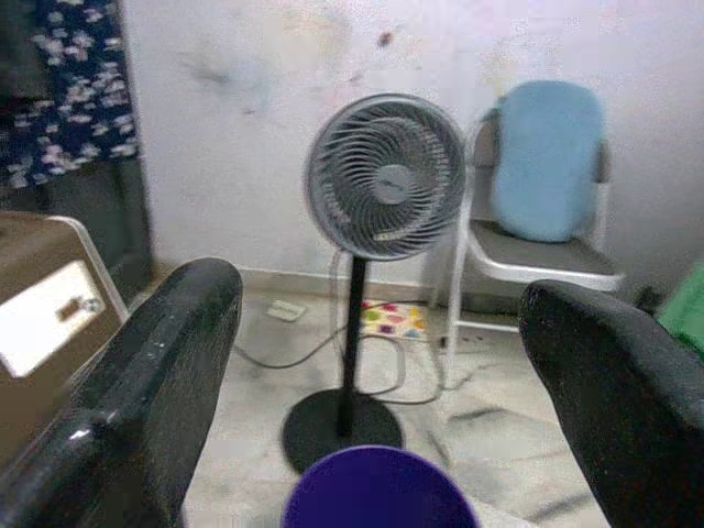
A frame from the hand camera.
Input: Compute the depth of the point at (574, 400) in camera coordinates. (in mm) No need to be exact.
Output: roughly 81mm
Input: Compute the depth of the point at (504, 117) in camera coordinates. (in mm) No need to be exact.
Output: roughly 1264mm
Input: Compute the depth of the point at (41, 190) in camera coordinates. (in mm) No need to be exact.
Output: roughly 1004mm
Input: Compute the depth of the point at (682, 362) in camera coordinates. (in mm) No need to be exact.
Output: roughly 64mm
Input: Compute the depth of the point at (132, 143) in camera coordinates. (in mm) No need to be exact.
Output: roughly 1170mm
